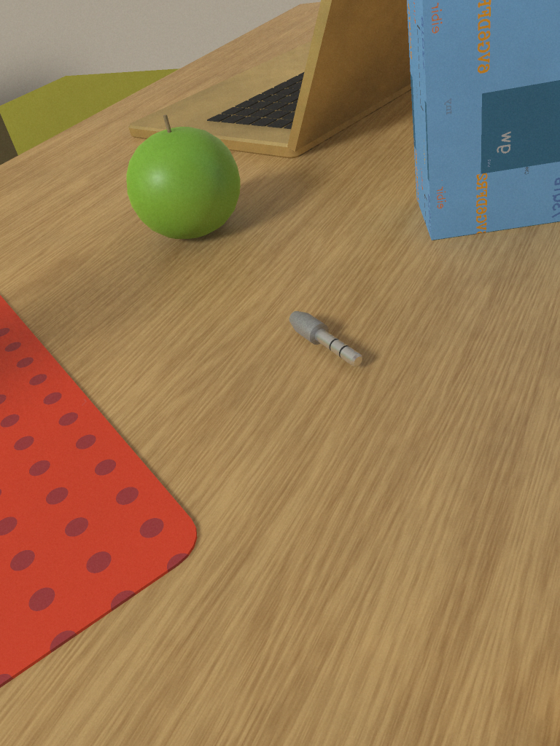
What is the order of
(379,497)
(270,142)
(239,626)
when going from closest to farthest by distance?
(239,626), (379,497), (270,142)

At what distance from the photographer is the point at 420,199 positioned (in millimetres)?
399

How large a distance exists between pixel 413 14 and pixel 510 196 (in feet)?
0.350

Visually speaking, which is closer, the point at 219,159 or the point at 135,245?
the point at 219,159

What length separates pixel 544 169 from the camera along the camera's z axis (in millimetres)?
345

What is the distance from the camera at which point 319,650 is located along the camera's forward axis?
191 mm

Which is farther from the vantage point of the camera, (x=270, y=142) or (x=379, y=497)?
(x=270, y=142)

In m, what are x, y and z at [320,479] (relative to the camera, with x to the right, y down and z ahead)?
(0.015, 0.040, 0.244)

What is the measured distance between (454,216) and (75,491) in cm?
24.6

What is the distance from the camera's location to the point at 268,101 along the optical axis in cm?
61.3

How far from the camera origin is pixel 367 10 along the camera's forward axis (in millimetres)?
454

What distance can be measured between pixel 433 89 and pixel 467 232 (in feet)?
0.270

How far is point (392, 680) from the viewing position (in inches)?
7.11

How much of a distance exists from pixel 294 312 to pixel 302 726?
19.1 cm

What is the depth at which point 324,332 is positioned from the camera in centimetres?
30.4

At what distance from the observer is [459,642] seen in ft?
0.609

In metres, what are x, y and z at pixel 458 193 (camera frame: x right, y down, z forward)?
(0.097, -0.098, 0.354)
